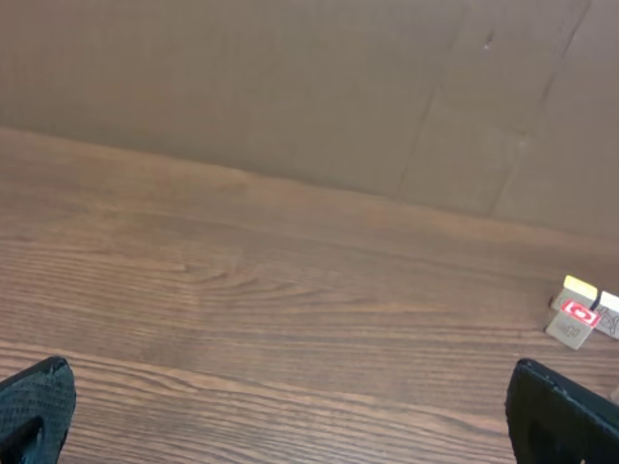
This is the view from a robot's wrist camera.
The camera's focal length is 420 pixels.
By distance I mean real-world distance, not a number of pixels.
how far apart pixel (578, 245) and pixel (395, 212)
They're about 0.269 meters apart.
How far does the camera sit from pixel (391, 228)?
I'd estimate 0.544 meters.
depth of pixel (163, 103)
Maybe 0.590 meters.
